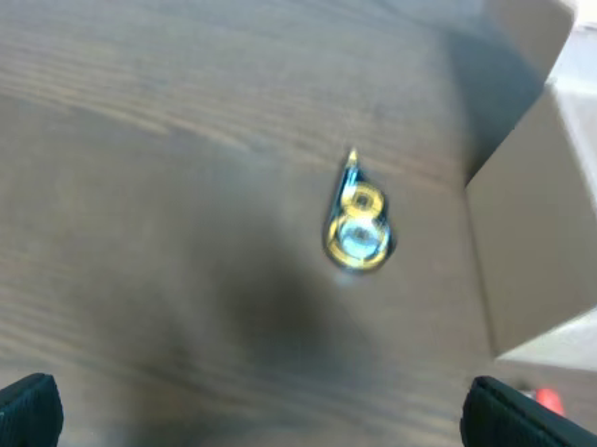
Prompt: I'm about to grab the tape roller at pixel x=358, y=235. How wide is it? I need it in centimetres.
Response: 3.8

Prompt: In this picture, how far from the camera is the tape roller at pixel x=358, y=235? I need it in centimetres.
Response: 28.5

